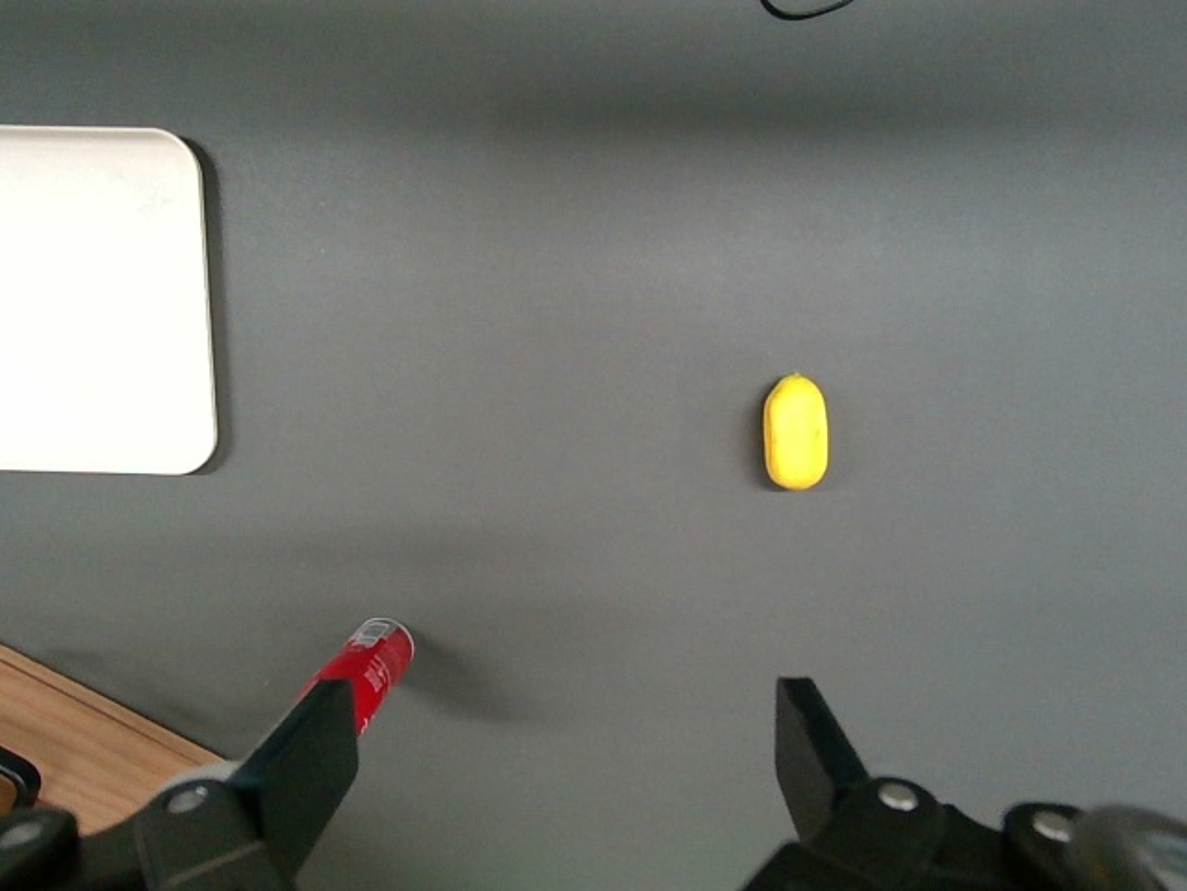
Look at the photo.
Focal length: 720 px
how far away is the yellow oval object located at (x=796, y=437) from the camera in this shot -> Approx. 521 mm
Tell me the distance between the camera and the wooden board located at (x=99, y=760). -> Approx. 556 mm
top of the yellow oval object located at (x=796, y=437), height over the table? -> Approx. 50 mm
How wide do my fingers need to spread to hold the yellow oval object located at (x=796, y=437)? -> Approx. 44 mm
